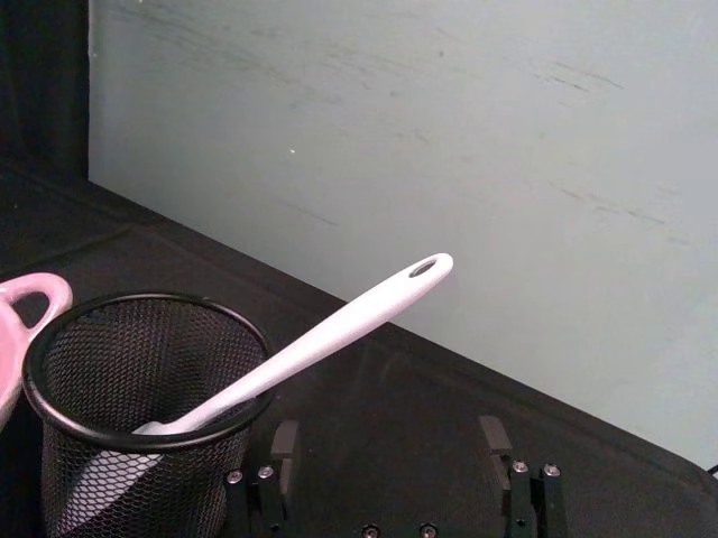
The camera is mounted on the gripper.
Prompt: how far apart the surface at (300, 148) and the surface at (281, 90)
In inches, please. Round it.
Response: 4 in

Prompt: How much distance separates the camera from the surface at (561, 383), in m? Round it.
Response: 0.74 m

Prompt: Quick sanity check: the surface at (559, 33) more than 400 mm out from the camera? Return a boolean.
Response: true

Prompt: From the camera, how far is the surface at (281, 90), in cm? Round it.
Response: 70 cm

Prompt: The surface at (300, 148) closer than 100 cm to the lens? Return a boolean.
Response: true

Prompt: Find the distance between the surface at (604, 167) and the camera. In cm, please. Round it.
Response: 60 cm

